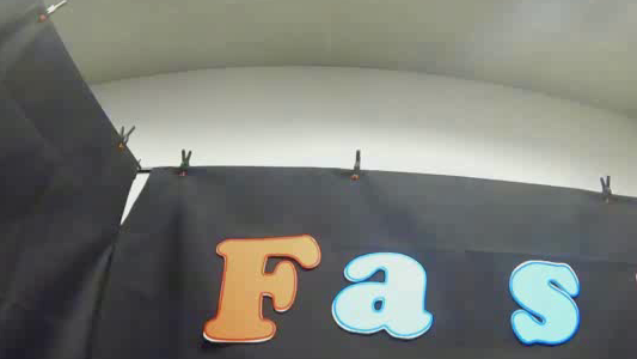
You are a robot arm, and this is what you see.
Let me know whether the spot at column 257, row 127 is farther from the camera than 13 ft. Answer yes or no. No.
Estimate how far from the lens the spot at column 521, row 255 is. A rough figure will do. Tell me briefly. About 2 ft.
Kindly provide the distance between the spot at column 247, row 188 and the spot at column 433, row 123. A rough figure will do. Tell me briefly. Roughly 5 ft.
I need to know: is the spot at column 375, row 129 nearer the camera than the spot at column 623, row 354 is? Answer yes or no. No.
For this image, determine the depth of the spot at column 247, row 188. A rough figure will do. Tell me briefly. About 3 ft from the camera.
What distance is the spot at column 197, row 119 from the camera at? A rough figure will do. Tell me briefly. 7 ft or so.
